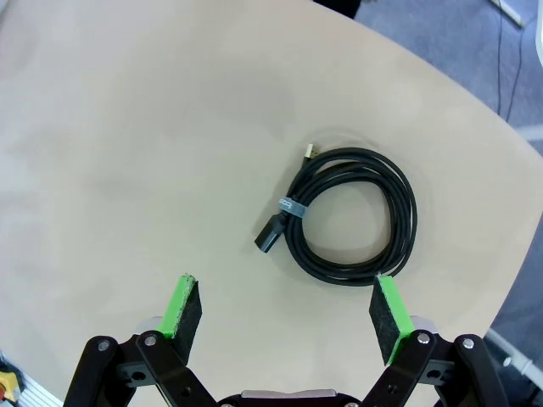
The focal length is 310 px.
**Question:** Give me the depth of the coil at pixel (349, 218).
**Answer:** approximately 279 millimetres

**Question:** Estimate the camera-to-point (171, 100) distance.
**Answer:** approximately 273 millimetres

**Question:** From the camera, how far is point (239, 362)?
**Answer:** approximately 294 millimetres

